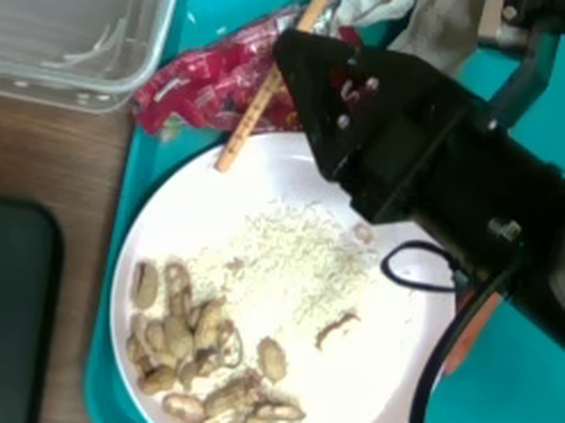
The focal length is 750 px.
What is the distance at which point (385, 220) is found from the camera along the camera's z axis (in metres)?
0.322

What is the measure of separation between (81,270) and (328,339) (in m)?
0.139

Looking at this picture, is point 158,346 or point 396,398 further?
point 396,398

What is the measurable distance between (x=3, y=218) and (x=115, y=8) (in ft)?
0.420

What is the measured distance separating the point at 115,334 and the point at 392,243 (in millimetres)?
158

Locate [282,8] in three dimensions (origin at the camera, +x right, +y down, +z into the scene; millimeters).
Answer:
(0, -112, 400)

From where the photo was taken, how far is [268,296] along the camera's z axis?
0.409 m

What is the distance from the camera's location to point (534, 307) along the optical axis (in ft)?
1.007

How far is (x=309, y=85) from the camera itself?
0.347m

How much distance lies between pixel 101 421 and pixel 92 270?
0.257ft

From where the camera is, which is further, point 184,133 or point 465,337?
point 465,337

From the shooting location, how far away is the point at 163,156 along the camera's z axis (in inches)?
15.74

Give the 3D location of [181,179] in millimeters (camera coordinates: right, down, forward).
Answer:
(-53, -17, 385)

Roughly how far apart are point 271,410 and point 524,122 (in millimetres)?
218

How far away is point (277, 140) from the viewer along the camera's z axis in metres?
0.393

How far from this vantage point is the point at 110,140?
1.305ft

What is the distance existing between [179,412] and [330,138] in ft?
0.563

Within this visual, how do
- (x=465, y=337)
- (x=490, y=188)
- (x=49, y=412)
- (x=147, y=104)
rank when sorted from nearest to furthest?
(x=490, y=188)
(x=147, y=104)
(x=49, y=412)
(x=465, y=337)

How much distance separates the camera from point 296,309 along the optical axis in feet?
1.356

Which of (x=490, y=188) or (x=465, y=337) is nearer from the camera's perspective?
(x=490, y=188)

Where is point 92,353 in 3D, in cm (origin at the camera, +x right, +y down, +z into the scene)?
(-10.1, 7.5, 39.6)

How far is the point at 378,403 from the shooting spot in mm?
431

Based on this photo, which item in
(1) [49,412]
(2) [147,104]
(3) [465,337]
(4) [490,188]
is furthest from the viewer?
(3) [465,337]
